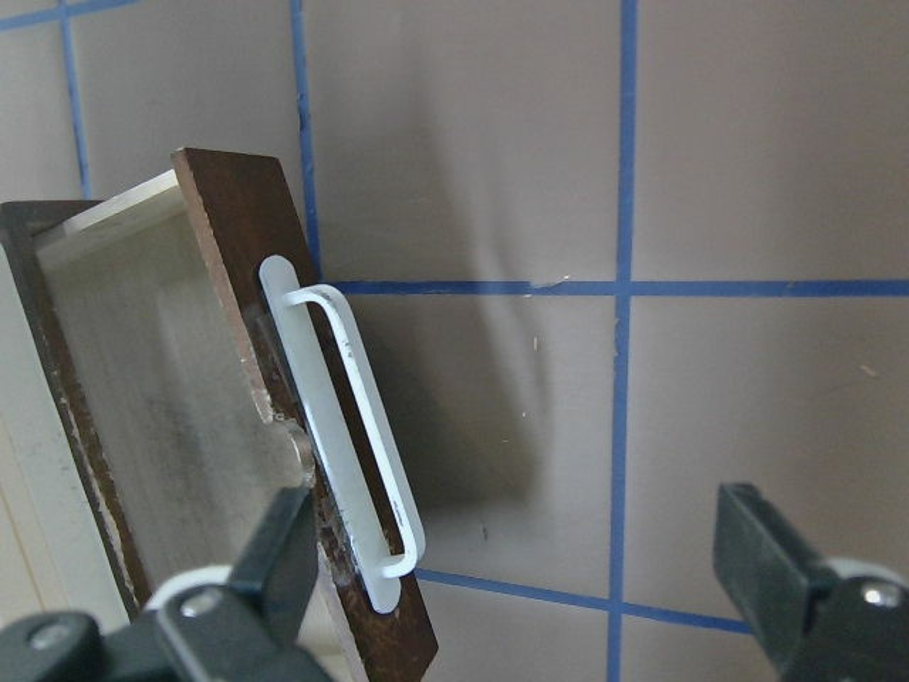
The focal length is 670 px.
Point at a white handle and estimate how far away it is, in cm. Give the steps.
Position in the image: (379, 569)
Opposite edges: (304, 289), (398, 578)
Size in pixels = √((398 - 304)² + (578 - 289)²) = 304 px
Physical size ≈ 16.2 cm
Distance = focal length · physical size / size in pixels = 670 · 16.2 / 304 = 35.7 cm
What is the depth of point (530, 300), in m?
0.458
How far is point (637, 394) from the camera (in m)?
0.445
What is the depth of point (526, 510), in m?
0.493
